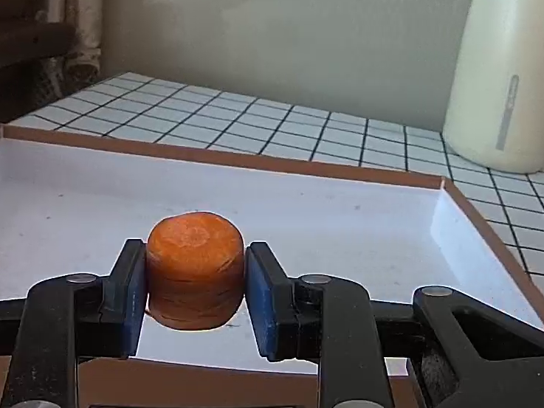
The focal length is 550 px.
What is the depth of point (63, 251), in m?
0.32
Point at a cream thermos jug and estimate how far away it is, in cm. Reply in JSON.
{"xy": [511, 77], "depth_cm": 49.5}
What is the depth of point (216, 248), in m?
0.14
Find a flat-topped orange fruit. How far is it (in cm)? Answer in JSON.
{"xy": [195, 250], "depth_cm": 13.7}
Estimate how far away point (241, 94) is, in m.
0.74
